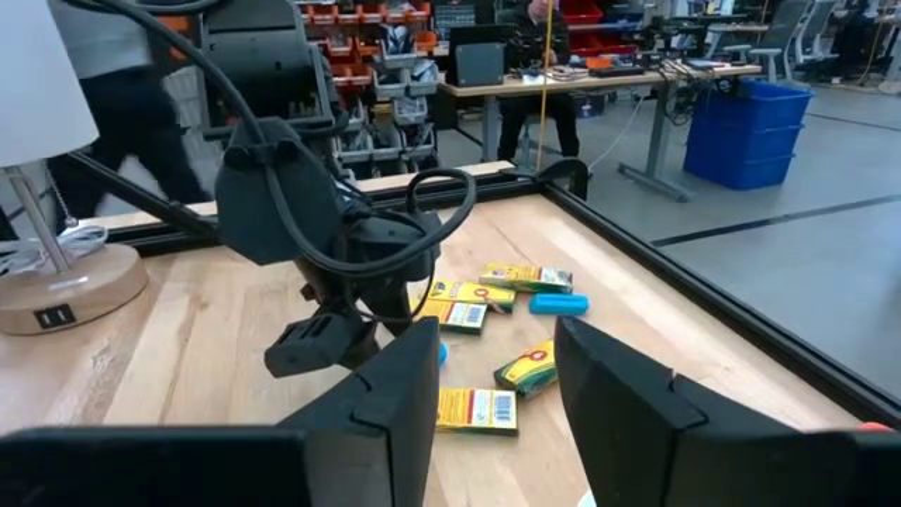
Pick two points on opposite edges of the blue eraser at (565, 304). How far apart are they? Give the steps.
Real span ~ 5.6 cm
Endpoints: (530, 304), (587, 304)
Apparent span = 587 - 530 = 57 px
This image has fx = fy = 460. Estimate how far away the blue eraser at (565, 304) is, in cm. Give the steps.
Distance = focal length * real span / apparent span = 460 * 5.6 / 57 = 45.2 cm
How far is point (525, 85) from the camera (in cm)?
221.0
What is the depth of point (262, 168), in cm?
24.0
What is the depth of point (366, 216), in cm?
34.8
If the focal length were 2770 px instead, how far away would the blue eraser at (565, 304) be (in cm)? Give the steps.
Distance = focal length * real span / apparent span = 2770 * 5.6 / 57 = 272.1 cm
